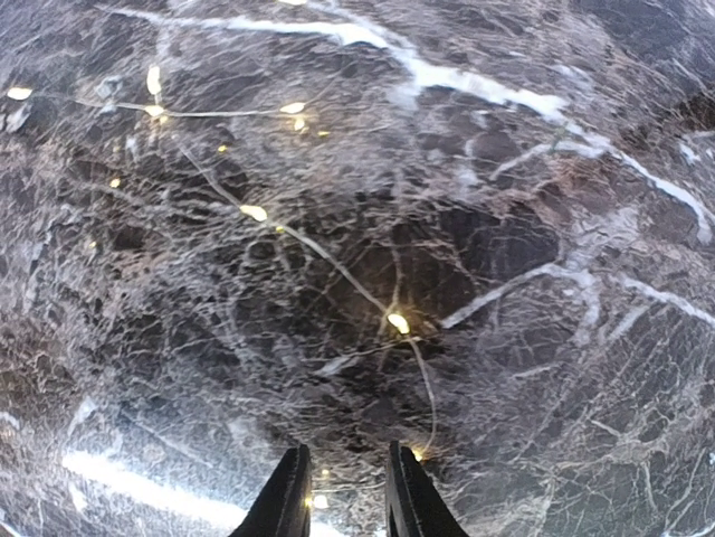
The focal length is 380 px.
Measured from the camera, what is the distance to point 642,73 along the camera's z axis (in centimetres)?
11.1

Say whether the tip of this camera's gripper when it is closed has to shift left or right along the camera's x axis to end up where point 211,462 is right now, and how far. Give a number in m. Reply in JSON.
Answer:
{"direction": "left", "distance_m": 0.045}

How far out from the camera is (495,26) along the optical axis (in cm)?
11.3

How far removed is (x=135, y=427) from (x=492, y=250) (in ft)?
0.433

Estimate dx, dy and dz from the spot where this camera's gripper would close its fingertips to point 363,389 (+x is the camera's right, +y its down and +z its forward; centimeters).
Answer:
(0.4, -1.6, 1.7)

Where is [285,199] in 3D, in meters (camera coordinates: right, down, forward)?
(-0.018, -0.021, 0.112)

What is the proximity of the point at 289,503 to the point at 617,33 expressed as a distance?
19.9 cm

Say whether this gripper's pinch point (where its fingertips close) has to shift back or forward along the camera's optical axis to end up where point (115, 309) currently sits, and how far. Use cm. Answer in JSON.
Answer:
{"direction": "forward", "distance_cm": 1.9}

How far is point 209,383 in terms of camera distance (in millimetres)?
111

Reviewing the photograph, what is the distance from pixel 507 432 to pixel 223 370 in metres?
0.092

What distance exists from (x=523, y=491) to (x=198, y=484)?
0.368 feet

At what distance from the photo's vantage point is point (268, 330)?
111mm

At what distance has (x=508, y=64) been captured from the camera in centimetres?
11.2

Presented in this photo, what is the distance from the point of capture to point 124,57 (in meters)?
0.115

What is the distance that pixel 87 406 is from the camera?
0.366ft

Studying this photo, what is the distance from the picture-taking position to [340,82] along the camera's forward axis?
0.371 feet

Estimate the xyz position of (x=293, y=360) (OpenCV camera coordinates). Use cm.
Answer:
(-1.6, 2.7, 11.1)

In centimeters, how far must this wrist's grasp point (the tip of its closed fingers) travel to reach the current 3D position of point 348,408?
1.9

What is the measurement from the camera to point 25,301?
11.3 cm

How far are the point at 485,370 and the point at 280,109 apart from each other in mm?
104

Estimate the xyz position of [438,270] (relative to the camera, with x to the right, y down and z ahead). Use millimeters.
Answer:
(27, 0, 111)

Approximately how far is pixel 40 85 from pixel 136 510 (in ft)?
0.589
